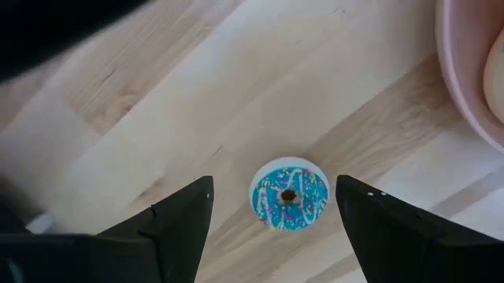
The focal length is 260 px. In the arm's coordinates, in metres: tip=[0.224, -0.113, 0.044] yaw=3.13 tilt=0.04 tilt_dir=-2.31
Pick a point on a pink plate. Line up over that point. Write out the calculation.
Pink plate: pixel (465, 71)
Going straight down, the gripper lands at: (268, 146)
Error right in the picture: about 0.100 m
Error up in the picture: about 0.047 m
Picture right, in the arm's axes = (cos(yaw), sin(yaw)) = (cos(3.13), sin(3.13)) = (-1.000, 0.012)
Picture up, in the arm's axes = (-sin(yaw), cos(yaw)) = (-0.012, -1.000)
Move = error right * picture right + error up * picture up = 0.100 * (-1.000, 0.012) + 0.047 * (-0.012, -1.000) = (-0.101, -0.046) m
New position = tip + move = (0.224, -0.113) + (-0.101, -0.046) = (0.123, -0.159) m
Length of the move = sqrt((-0.101)^2 + (-0.046)^2) = 0.111 m
Lined up to begin with (within 0.02 m)? 0.111 >= 0.02, so no
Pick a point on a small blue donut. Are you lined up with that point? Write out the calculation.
Small blue donut: pixel (287, 195)
Going straight down, the gripper lands at: (268, 146)
Error right in the picture: about 0.011 m
Error up in the picture: about -0.025 m
Picture right, in the arm's axes = (cos(yaw), sin(yaw)) = (cos(3.13), sin(3.13)) = (-1.000, 0.012)
Picture up, in the arm's axes = (-sin(yaw), cos(yaw)) = (-0.012, -1.000)
Move = error right * picture right + error up * picture up = 0.011 * (-1.000, 0.012) + (-0.025) * (-0.012, -1.000) = (-0.011, 0.025) m
New position = tip + move = (0.224, -0.113) + (-0.011, 0.025) = (0.213, -0.088) m
Length of the move = sqrt((-0.011)^2 + 0.025^2) = 0.027 m
Lined up (within 0.02 m)? 0.027 >= 0.02, so no
